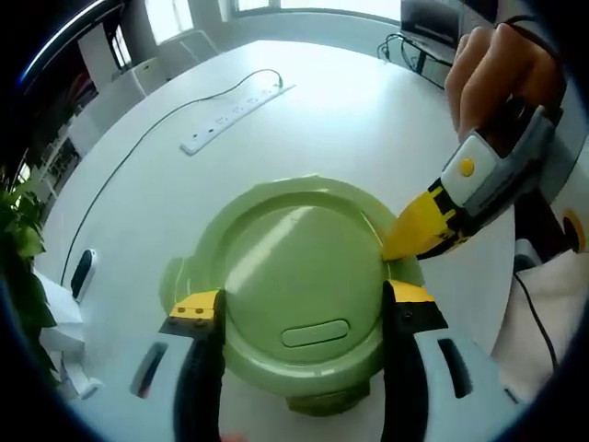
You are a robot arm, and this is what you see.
| smooth white tabletop position in the image | 368,120 |
| the round pale-green plastic container lid at pixel 299,272 depth (from camera) (cm) | 12.6 |
